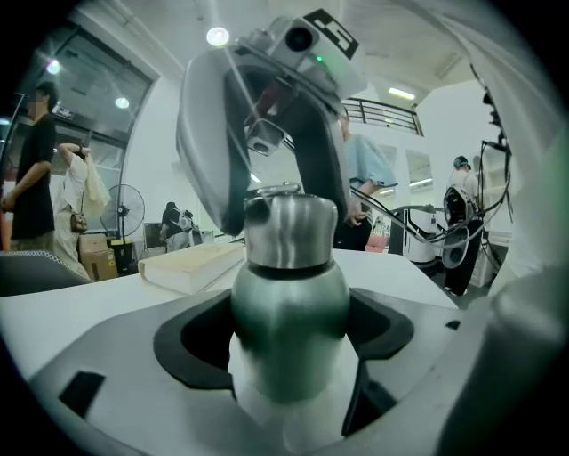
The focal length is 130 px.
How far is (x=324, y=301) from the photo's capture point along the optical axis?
67 mm

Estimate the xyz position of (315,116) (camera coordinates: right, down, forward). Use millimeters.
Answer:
(20, -77, 76)

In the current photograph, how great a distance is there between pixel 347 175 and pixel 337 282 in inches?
2.74

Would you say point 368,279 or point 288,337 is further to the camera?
point 368,279

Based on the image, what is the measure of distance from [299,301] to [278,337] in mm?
26

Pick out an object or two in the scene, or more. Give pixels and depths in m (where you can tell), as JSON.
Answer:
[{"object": "lid", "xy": [291, 232], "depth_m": 0.064}, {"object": "cup", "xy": [289, 304], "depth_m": 0.063}, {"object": "ceiling light", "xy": [218, 36]}, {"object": "railing", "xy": [384, 113]}, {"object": "pedestal fan", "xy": [125, 213]}]

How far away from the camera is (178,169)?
2272 mm

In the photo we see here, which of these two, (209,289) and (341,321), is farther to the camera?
(209,289)

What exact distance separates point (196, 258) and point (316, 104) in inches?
11.20

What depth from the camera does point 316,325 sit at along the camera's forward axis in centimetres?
6.4

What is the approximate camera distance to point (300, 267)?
6.8cm

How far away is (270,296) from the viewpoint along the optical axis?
0.065 meters

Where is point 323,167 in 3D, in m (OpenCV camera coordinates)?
(0.026, -0.041, 0.087)

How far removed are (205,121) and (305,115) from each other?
0.250ft

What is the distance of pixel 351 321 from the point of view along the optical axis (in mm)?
79

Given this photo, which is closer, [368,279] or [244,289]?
[244,289]

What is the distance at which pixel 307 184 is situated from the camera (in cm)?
10.1

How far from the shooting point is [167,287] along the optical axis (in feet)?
0.567
